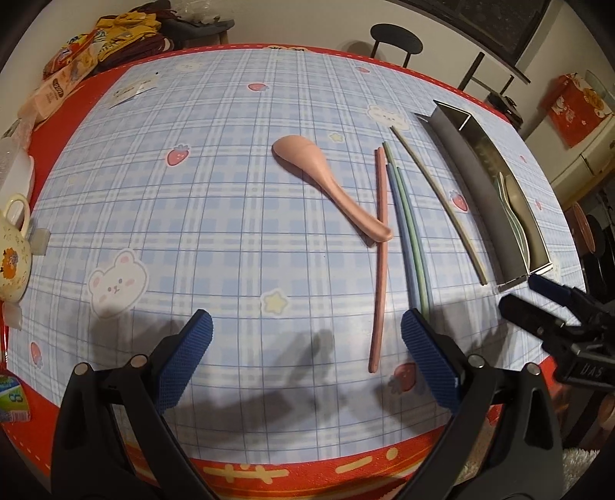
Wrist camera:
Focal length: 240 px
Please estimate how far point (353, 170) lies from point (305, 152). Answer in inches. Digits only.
2.2

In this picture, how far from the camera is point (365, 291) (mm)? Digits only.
181

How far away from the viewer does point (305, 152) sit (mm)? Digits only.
208

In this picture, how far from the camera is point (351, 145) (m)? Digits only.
0.248

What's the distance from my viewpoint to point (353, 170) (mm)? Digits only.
231

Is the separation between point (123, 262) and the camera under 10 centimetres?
No

